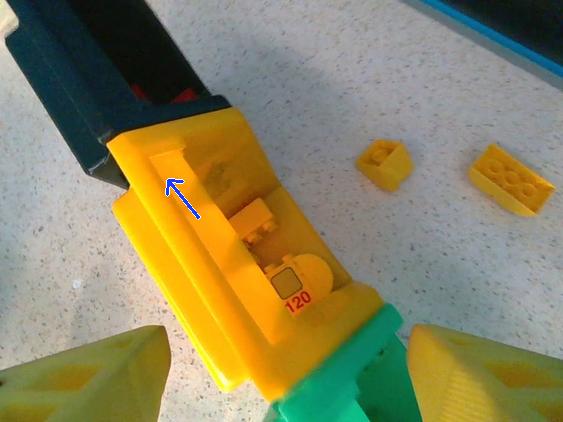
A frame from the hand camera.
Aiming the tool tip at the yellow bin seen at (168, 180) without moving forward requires 0.049 m left and 0.022 m up.
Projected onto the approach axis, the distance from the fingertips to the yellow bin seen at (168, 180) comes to 0.065 m.
